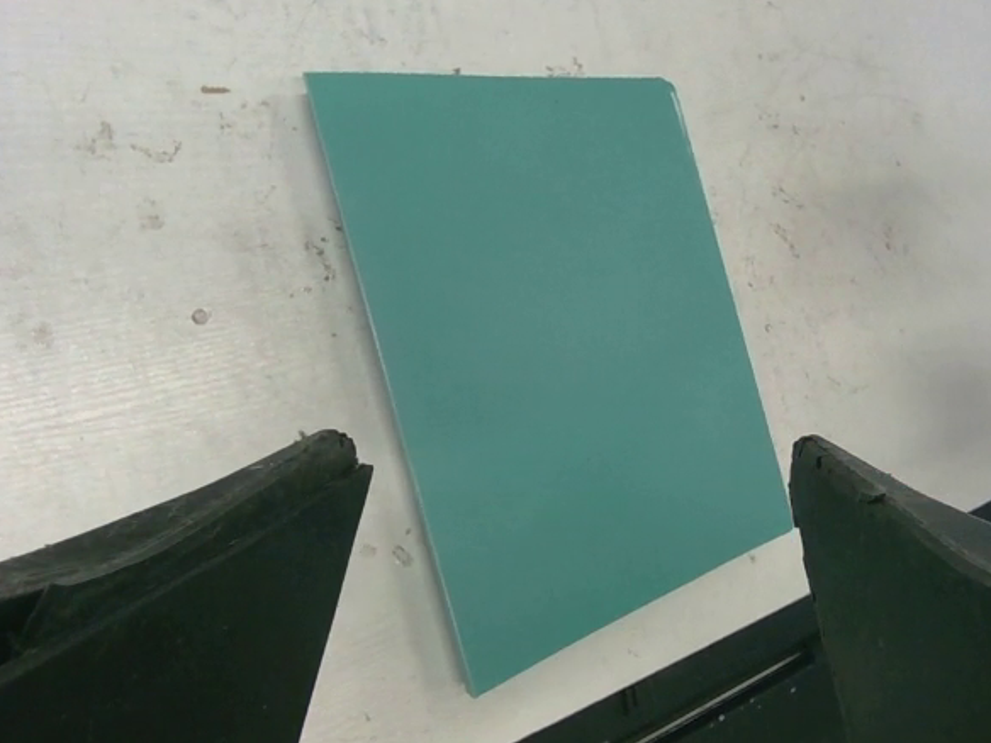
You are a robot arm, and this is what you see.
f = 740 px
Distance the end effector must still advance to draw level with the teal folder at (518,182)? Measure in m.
0.262
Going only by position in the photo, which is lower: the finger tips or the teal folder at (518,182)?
The finger tips.
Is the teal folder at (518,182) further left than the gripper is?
Yes.
